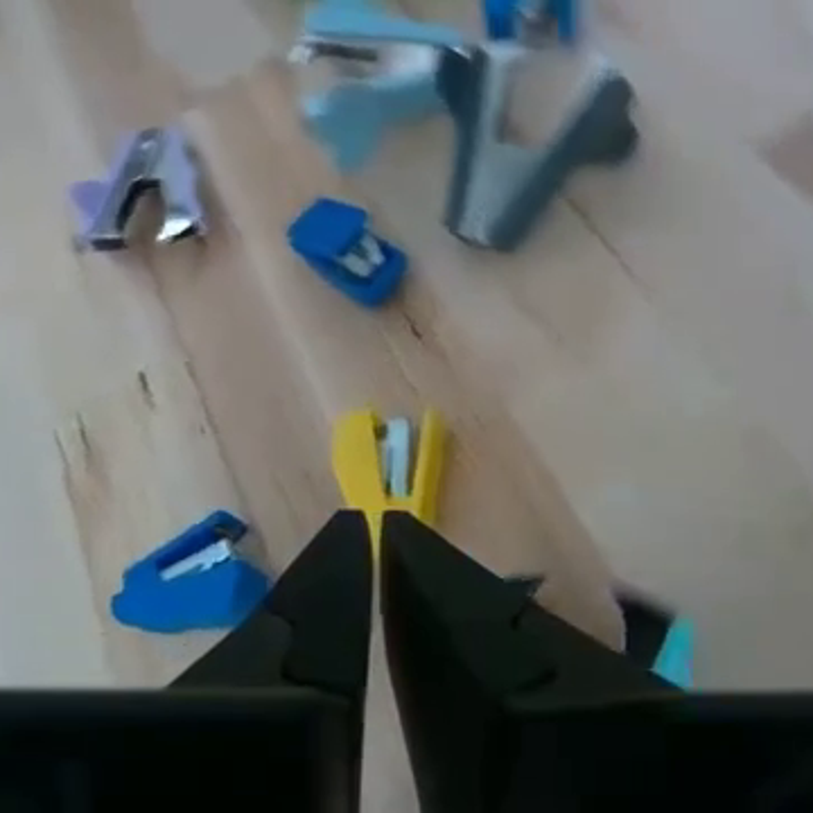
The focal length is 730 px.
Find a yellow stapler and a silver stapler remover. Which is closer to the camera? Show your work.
Yellow stapler: at (387, 484), depth ~ 17.8 cm
Silver stapler remover: at (152, 159), depth ~ 26.1 cm
Compare the depths: 17.8 < 26.1
Answer: yellow stapler
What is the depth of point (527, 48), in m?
0.227
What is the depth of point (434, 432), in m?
0.181
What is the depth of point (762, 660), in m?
0.146
